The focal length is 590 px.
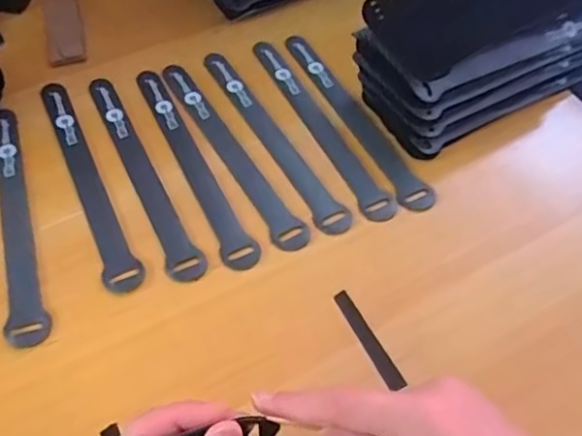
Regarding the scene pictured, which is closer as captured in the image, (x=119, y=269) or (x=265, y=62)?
(x=119, y=269)

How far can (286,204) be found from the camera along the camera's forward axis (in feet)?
1.420

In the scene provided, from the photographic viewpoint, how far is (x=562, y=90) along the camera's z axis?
1.743 feet

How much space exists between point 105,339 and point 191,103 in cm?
21.2

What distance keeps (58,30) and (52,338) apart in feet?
1.010

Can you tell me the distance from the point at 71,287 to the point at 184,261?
0.076 meters

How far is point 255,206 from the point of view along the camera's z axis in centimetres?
43.1

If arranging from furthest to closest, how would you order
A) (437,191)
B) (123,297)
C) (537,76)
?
1. (537,76)
2. (437,191)
3. (123,297)

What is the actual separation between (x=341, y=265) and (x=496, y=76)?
202 millimetres

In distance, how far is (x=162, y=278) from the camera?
1.293 ft

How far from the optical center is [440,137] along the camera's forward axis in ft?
1.503

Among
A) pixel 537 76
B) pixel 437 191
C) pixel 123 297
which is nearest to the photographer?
pixel 123 297

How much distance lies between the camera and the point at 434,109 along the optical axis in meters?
0.438

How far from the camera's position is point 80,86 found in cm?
49.5

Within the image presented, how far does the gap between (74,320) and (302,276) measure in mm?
151

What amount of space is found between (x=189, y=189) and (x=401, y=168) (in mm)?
163

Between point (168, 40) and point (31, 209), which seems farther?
point (168, 40)

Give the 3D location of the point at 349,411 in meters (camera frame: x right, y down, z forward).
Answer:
(0.026, 0.087, 0.265)

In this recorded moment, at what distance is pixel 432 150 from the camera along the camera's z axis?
18.12 inches

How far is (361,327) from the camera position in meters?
0.381

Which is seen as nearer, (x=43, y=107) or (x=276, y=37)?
(x=43, y=107)

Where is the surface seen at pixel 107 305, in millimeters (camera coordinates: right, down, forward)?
(-120, 57, 383)

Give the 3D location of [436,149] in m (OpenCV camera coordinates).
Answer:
(0.113, -0.053, 0.461)
